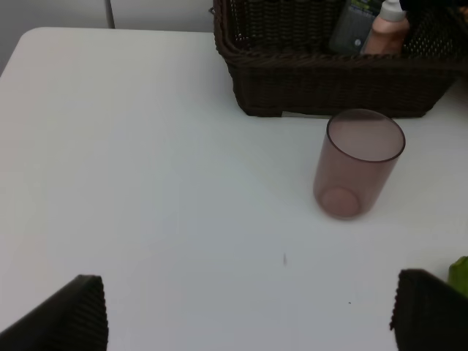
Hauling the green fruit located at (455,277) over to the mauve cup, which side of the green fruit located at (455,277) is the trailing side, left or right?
right
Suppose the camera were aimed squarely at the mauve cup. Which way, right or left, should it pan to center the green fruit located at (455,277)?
right
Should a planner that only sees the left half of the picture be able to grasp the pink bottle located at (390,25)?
no
